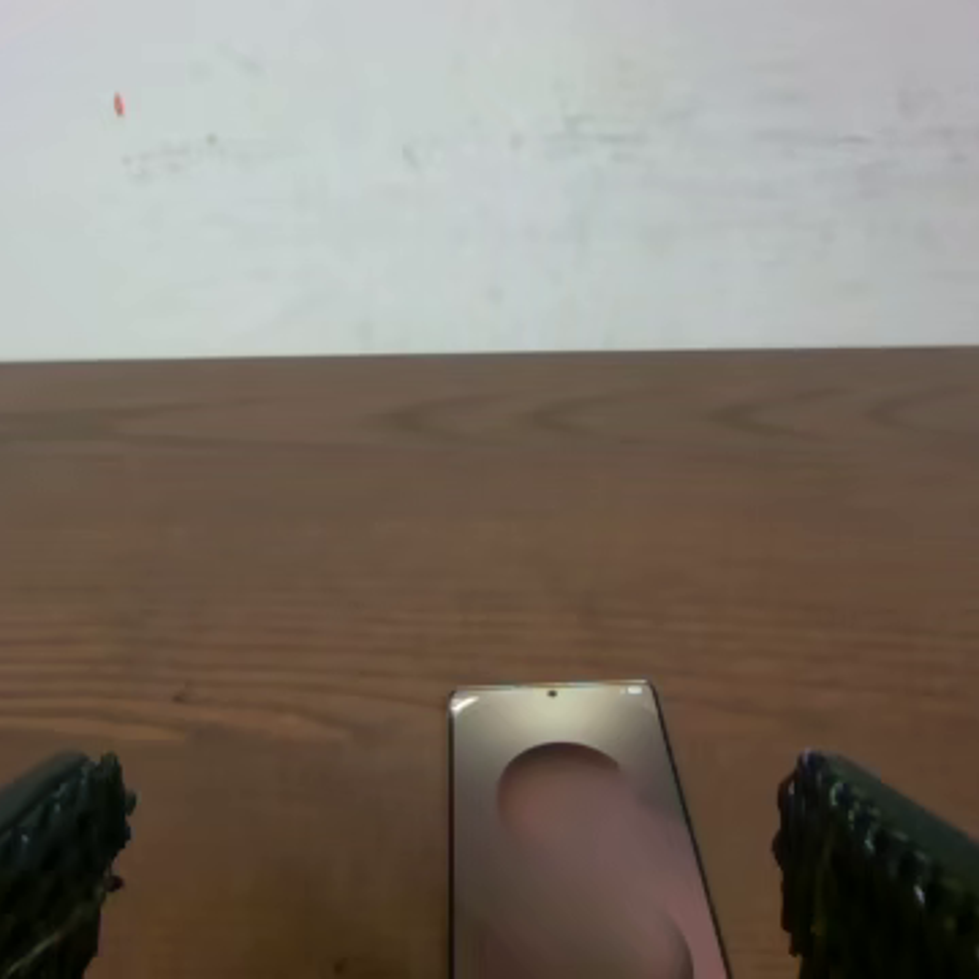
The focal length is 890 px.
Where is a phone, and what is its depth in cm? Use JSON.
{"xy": [583, 901], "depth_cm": 27.0}
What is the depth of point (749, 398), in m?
0.562
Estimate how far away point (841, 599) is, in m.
0.390
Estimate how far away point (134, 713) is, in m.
0.339
